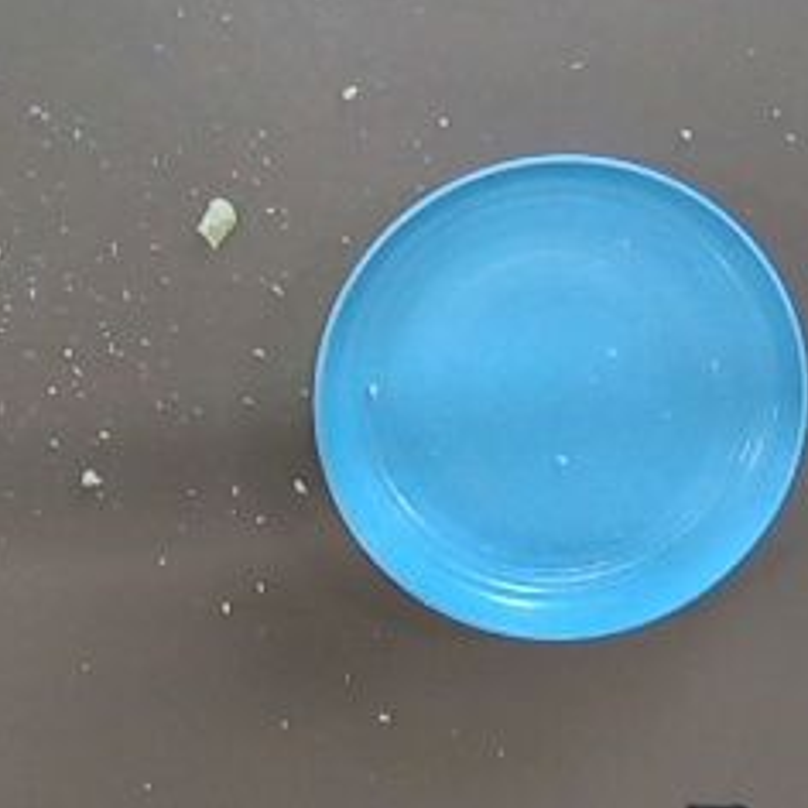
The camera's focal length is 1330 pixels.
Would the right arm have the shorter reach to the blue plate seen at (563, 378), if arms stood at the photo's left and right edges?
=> Yes.
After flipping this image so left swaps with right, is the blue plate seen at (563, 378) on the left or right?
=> Left.
